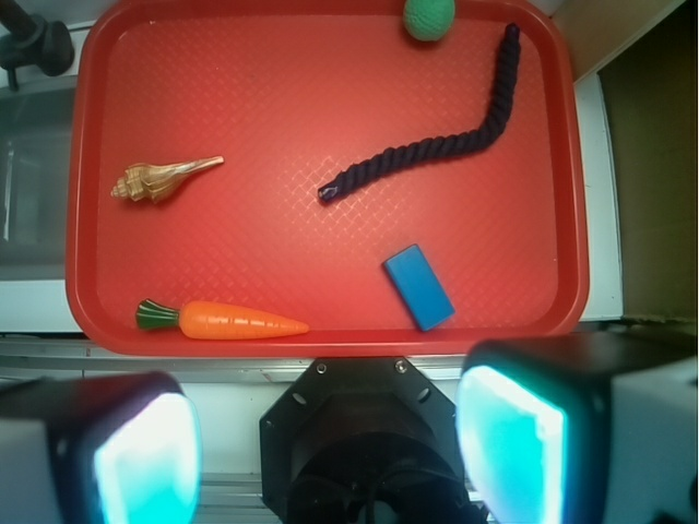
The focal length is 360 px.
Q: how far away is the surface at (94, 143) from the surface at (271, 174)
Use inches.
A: About 6 inches.
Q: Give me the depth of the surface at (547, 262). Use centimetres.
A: About 29 centimetres.
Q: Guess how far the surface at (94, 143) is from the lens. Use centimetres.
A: About 28 centimetres.
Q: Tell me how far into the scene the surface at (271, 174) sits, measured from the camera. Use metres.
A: About 0.29 metres.
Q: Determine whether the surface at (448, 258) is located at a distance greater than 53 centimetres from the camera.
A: No.
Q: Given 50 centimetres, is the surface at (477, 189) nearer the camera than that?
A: Yes.
